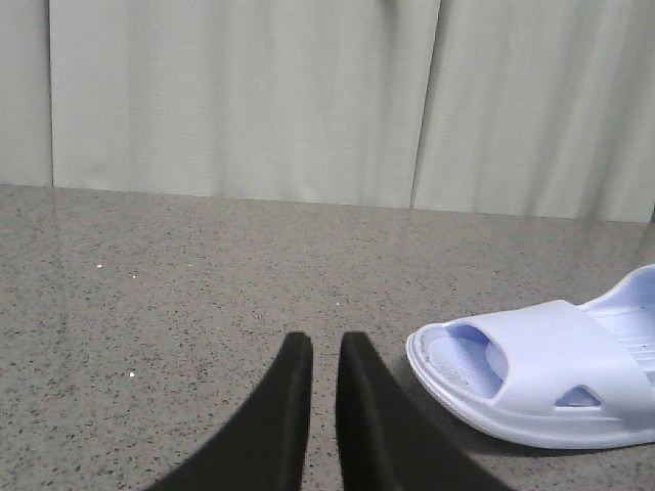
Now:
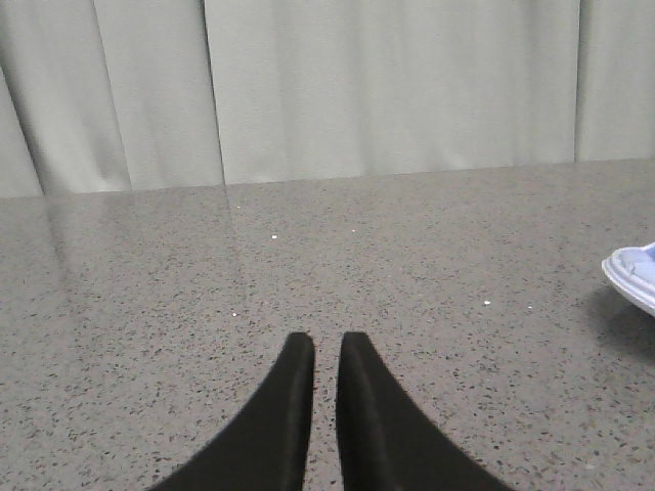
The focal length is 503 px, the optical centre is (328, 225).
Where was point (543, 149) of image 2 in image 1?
[385, 193]
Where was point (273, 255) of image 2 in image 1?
[94, 290]
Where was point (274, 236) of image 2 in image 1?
[99, 265]
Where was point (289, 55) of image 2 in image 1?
[143, 61]
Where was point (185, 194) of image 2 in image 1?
[1, 194]
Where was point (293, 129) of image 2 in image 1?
[140, 138]
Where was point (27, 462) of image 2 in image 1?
out of view
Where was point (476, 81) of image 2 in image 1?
[332, 121]
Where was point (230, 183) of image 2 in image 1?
[60, 186]
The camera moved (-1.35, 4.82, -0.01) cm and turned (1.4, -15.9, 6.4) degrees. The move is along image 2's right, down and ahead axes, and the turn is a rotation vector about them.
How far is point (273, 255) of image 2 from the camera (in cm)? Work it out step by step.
Same point in image 1: (94, 290)
Lens distortion: small
Corrected for the turn = (94, 290) rotated by (-1.4, 15.9, -6.4) degrees = (256, 313)
Parallax in y = 313 - 255 = 58 px
Pixels from centre = 313 - 225 = 88 px
Depth = (focal length × move down - pixels from centre × move ahead) / parallax = (503 × 4.82 - 88 × (-0.01)) / 58 = (2424.46 - (-0.88)) / 58 = 2425.34 / 58 = 41.8 cm
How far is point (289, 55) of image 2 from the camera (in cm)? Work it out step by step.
Same point in image 1: (143, 61)
Lens distortion: small
Corrected for the turn = (143, 61) rotated by (-1.4, 15.9, -6.4) degrees = (276, 97)
Parallax in y = 97 - 55 = 42 px
Pixels from centre = 97 - 225 = -128 px
Depth = (focal length × move down - pixels from centre × move ahead) / parallax = (503 × 4.82 - (-128) × (-0.01)) / 42 = (2424.46 - 1.28) / 42 = 2423.18 / 42 = 57.7 cm
